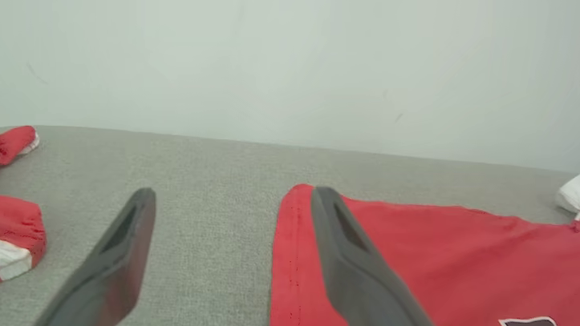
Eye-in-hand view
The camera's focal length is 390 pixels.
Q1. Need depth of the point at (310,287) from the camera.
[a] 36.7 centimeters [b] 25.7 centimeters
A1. b

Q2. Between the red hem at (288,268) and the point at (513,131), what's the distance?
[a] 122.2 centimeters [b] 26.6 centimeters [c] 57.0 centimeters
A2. c

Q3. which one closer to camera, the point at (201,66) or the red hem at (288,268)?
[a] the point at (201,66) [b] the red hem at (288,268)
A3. b

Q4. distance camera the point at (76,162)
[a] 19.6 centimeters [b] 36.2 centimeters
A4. b

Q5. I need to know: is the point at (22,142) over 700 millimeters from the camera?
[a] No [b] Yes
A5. a

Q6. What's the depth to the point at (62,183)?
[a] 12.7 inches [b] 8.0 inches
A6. a

